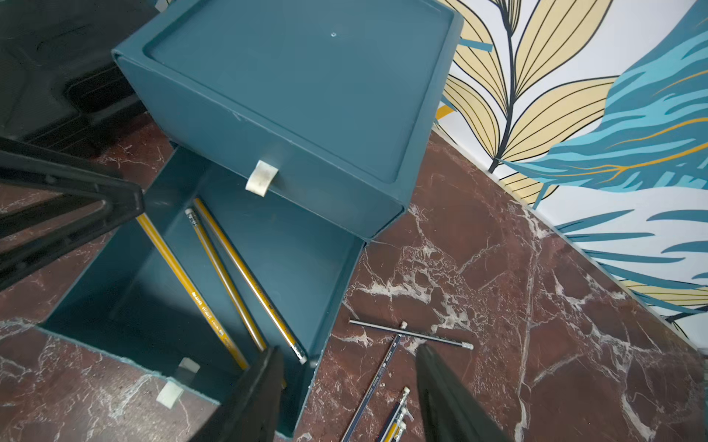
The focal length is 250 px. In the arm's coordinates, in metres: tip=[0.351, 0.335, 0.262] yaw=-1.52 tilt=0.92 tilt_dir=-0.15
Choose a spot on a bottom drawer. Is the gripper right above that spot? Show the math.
Bottom drawer: pixel (129, 312)
Where the gripper would land: (304, 347)
Offset right in the picture ≈ -0.159 m
Offset up in the picture ≈ 0.025 m
Picture right, in the arm's axes = (cos(yaw), sin(yaw)) = (cos(-1.52), sin(-1.52)) = (0.051, -0.999)
Picture up, in the arm's axes = (-sin(yaw), cos(yaw)) = (0.999, 0.051)
Move = offset right · picture right + offset up · picture up = -0.159 · (0.051, -0.999) + 0.025 · (0.999, 0.051) = (0.017, 0.160) m
Target = tip + move = (0.351, 0.335) + (0.017, 0.160) = (0.368, 0.495) m
Length of the move = √(0.017² + 0.160²) = 0.161 m
Lined up (within 0.02 m)? 0.161 ≥ 0.02, so no
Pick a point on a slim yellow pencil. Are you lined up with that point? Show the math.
Slim yellow pencil: pixel (190, 290)
Where the gripper would land: (304, 347)
Offset right in the picture ≈ -0.107 m
Offset up in the picture ≈ 0.042 m
Picture right, in the arm's axes = (cos(yaw), sin(yaw)) = (cos(-1.52), sin(-1.52)) = (0.051, -0.999)
Picture up, in the arm's axes = (-sin(yaw), cos(yaw)) = (0.999, 0.051)
Move = offset right · picture right + offset up · picture up = -0.107 · (0.051, -0.999) + 0.042 · (0.999, 0.051) = (0.037, 0.109) m
Target = tip + move = (0.351, 0.335) + (0.037, 0.109) = (0.388, 0.444) m
Length of the move = √(0.037² + 0.109²) = 0.115 m
Lined up (within 0.02 m)? 0.115 ≥ 0.02, so no
